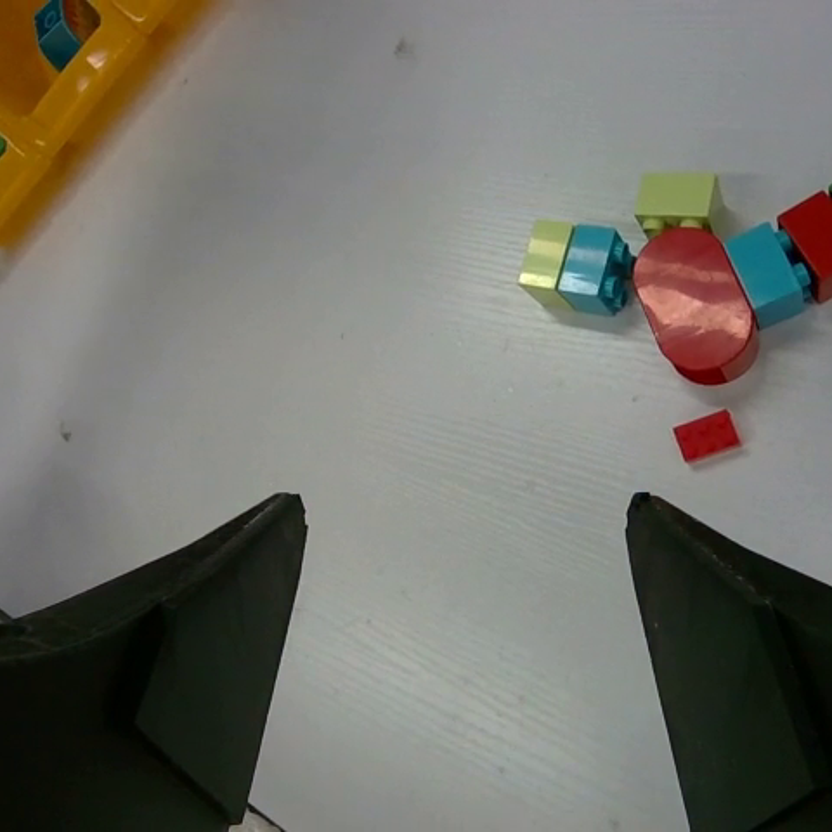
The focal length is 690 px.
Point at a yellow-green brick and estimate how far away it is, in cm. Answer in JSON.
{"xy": [682, 198], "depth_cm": 28.5}
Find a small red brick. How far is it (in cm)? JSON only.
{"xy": [704, 437], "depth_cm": 28.8}
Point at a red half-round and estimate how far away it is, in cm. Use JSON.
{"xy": [697, 307], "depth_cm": 27.5}
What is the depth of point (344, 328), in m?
0.394
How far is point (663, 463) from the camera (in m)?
0.301
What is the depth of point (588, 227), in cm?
30.2
